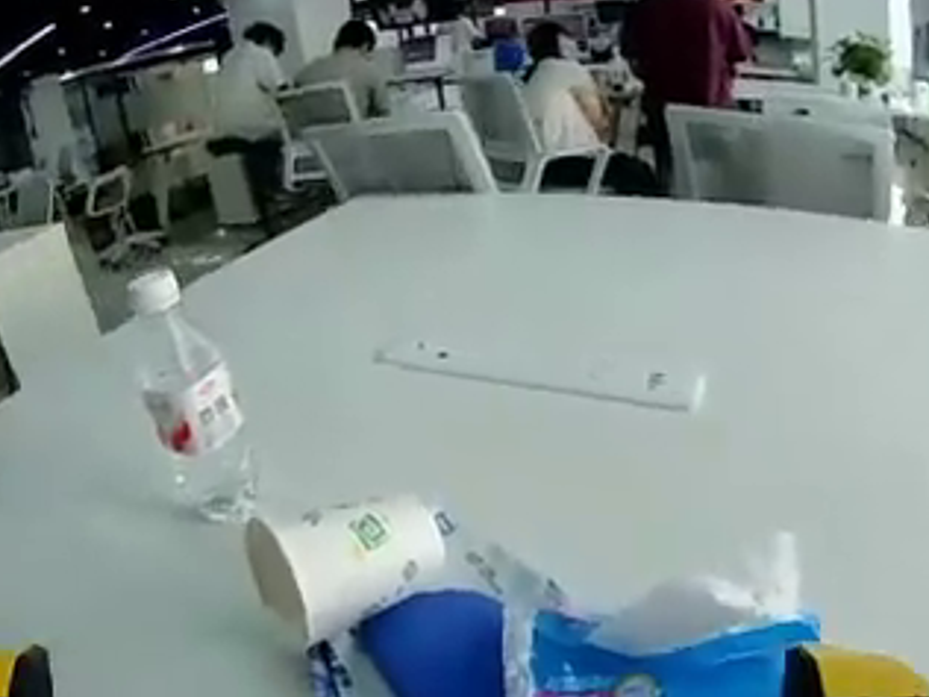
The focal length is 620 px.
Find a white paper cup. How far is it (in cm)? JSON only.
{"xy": [333, 566], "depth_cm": 27.4}
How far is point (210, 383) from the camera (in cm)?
38.7
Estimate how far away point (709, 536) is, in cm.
34.0
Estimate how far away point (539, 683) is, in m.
0.218
